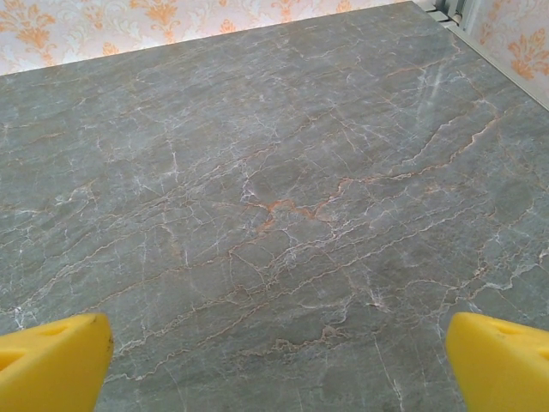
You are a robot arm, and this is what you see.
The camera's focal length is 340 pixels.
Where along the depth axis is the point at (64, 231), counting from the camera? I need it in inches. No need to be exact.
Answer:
approximately 8 in
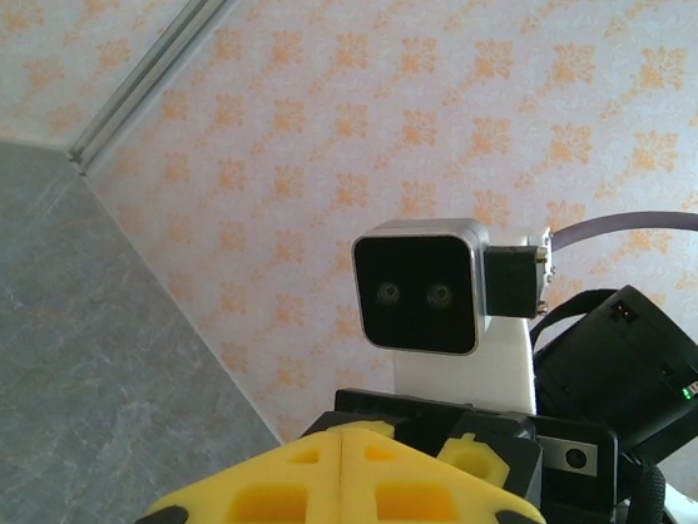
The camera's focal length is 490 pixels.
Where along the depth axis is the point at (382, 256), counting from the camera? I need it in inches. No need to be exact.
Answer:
approximately 6 in
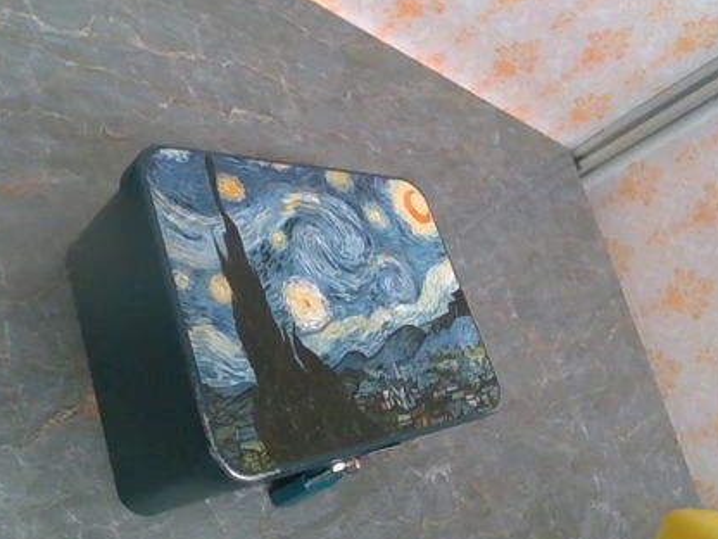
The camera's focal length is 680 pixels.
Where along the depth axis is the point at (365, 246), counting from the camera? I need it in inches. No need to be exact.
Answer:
approximately 12 in
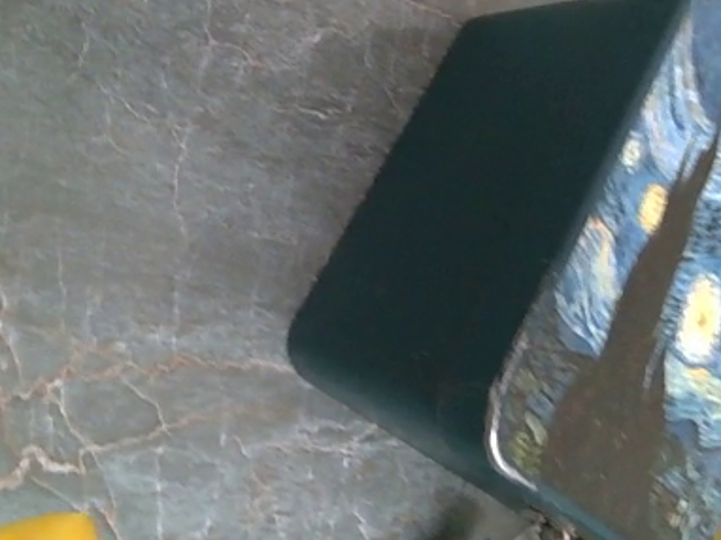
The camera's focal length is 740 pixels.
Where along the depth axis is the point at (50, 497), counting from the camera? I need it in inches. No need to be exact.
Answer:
approximately 6 in
